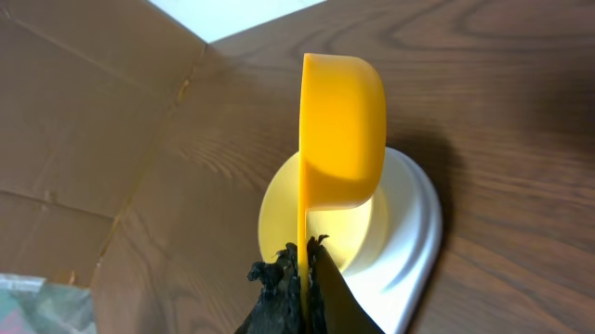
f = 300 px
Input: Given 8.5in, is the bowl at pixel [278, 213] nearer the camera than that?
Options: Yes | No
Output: No
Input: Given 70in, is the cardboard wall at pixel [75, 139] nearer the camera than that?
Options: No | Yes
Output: Yes
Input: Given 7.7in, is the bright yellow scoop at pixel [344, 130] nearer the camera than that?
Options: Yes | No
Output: Yes
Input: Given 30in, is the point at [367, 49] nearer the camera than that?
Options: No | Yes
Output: Yes
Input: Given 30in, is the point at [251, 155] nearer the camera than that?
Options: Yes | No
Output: Yes
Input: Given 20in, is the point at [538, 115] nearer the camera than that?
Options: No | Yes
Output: Yes
